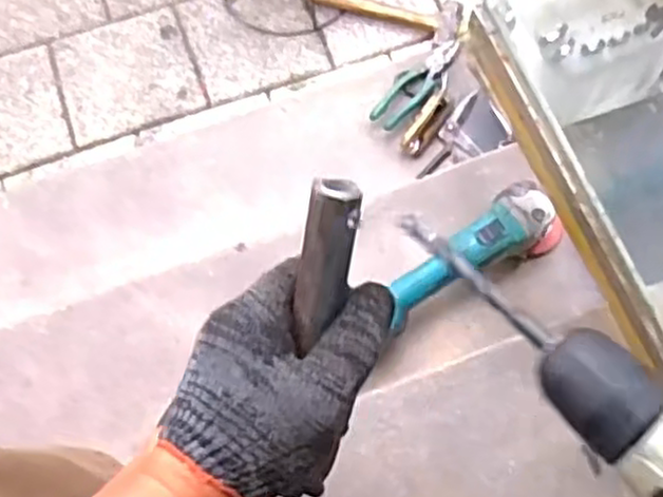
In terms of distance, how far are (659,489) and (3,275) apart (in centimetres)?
109.8

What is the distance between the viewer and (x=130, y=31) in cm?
152.8

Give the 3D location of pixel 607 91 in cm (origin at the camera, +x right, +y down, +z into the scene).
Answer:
(38.6, -22.0, 103.6)

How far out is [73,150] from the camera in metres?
1.43

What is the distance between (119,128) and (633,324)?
41.14 inches

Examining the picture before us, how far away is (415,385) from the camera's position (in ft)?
2.84

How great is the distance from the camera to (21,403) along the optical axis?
997 mm

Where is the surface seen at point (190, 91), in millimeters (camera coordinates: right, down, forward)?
(-266, -301, 1485)

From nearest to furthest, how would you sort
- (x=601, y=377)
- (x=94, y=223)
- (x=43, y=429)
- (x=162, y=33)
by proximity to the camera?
(x=601, y=377)
(x=43, y=429)
(x=94, y=223)
(x=162, y=33)

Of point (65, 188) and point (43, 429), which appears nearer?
point (43, 429)

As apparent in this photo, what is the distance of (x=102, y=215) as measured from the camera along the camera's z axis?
1.22 meters

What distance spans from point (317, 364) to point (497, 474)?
556mm

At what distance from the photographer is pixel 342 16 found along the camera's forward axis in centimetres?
151.7

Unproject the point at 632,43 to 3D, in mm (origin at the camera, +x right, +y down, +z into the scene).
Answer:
(389, -264, 951)

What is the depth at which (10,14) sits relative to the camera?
5.171ft

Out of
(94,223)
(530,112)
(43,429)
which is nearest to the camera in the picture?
(530,112)

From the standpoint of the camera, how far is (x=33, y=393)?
1003 mm

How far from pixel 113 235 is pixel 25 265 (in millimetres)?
130

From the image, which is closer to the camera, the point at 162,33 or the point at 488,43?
the point at 488,43

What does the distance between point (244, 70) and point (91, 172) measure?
1.310ft

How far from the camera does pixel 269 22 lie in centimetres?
152.9

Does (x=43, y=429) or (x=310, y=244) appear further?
(x=43, y=429)

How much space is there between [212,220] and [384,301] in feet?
2.82
